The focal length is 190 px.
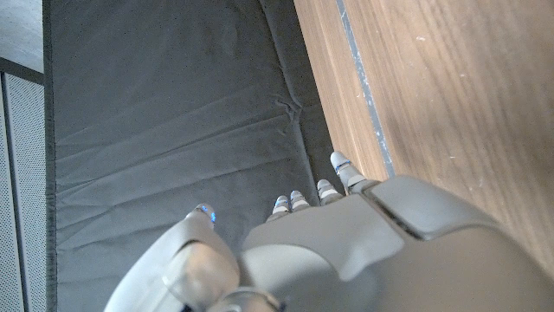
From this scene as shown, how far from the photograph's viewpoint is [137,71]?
59.3 cm

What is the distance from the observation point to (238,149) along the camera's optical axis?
514 millimetres

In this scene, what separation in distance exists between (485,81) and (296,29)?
20.62 inches

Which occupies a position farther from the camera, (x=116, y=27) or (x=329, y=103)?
(x=116, y=27)

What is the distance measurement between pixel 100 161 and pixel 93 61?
31.4 cm

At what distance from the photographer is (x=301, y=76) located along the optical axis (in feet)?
1.695

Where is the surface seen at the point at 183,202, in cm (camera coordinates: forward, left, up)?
(51.4, 23.9, -10.1)

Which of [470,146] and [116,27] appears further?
[116,27]

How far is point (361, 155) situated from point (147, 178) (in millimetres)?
545

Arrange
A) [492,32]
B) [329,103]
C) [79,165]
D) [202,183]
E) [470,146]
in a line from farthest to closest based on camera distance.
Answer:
[79,165] → [202,183] → [329,103] → [470,146] → [492,32]

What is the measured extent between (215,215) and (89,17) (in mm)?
760

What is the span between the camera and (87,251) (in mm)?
531

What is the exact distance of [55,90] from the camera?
2.083 feet

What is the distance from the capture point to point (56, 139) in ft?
1.985

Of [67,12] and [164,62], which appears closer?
[164,62]

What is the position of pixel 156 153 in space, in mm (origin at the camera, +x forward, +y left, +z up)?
(545, 330, 19)

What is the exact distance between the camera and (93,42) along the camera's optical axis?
0.636m

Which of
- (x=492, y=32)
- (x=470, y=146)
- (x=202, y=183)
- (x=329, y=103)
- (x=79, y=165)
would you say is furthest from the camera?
(x=79, y=165)

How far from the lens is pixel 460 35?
110mm

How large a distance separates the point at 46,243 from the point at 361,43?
0.891 m

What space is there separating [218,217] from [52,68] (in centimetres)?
75.0

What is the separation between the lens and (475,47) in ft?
0.342

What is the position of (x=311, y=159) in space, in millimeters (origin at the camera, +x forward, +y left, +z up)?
(485, -97, 3)
